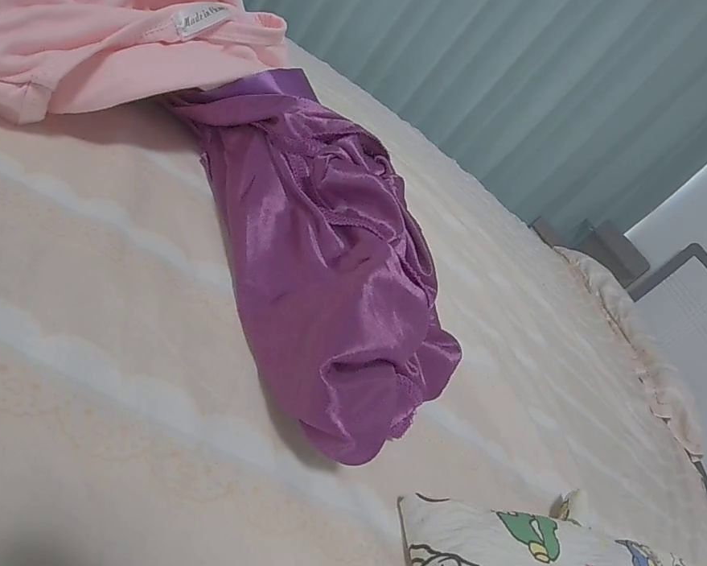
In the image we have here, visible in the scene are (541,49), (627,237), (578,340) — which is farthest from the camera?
(627,237)

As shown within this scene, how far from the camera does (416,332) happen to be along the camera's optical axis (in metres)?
0.177

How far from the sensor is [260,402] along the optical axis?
14.7 cm

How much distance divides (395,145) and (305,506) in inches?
26.63

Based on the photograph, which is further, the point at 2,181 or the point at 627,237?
the point at 627,237

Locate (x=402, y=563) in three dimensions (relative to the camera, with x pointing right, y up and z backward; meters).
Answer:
(0.023, -0.104, -0.137)

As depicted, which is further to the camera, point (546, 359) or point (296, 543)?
point (546, 359)

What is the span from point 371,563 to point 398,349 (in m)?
0.079

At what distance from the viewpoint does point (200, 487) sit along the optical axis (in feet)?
0.352

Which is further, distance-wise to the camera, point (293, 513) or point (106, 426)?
point (293, 513)

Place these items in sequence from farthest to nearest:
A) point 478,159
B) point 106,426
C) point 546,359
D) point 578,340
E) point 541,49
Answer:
point 478,159, point 541,49, point 578,340, point 546,359, point 106,426

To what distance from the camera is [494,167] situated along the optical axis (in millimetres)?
1603

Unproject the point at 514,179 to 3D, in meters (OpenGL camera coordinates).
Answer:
(0.624, 0.414, -1.637)

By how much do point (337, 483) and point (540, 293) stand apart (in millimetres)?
630

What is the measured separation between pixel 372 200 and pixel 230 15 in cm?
15.5

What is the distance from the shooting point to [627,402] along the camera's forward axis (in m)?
0.684

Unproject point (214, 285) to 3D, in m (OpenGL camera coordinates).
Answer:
(-0.061, 0.000, -0.178)

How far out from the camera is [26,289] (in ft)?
0.374

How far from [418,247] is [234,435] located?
0.454 feet

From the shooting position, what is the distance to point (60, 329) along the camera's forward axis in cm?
11.3

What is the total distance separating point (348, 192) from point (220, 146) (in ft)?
0.298

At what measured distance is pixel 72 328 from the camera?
0.116m

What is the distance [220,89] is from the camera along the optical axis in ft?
0.785
